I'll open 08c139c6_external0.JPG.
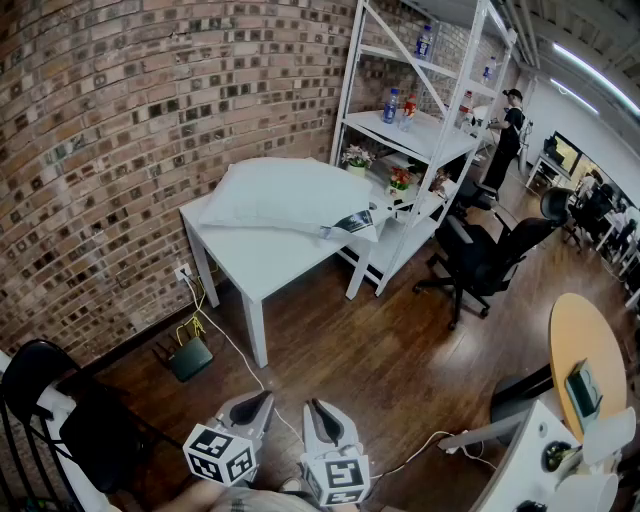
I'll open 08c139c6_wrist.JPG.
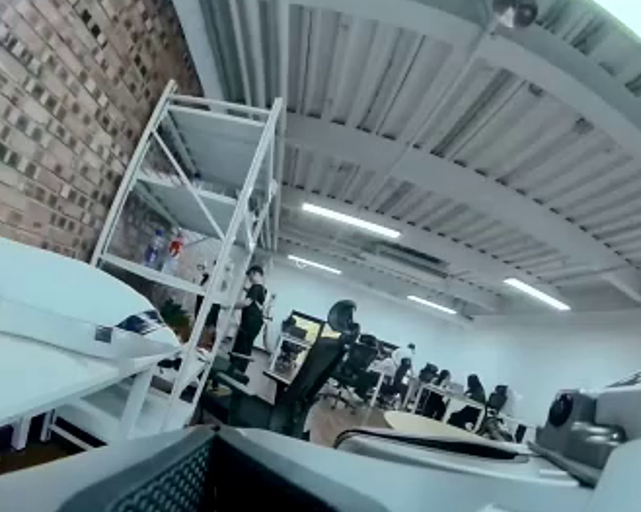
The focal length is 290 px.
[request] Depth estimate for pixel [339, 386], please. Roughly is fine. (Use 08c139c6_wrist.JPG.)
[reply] Pixel [339, 386] sits 4.3 m from the camera.
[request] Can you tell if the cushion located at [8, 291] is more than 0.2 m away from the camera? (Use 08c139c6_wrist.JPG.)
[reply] yes
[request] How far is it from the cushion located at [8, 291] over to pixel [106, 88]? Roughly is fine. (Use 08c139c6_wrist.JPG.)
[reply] The actual distance between the cushion located at [8, 291] and pixel [106, 88] is close to 1.0 m.
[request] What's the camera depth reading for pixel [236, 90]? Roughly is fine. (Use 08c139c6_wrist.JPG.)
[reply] The estimated depth of pixel [236, 90] from the camera is 2.2 m.
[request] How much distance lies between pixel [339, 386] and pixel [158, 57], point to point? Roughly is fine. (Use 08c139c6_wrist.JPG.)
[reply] The estimated distance from pixel [158, 57] to pixel [339, 386] is 4.5 m.
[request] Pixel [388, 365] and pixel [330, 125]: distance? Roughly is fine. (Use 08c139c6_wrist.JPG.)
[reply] The vector from pixel [388, 365] to pixel [330, 125] has a length of 4.0 m.
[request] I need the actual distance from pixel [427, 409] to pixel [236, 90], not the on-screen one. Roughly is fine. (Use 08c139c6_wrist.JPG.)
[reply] Pixel [236, 90] lies at a distance from pixel [427, 409] of about 5.4 m.
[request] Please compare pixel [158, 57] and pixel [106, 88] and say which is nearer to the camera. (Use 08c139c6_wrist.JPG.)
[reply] Between pixel [158, 57] and pixel [106, 88], the one closer to the camera is pixel [106, 88].
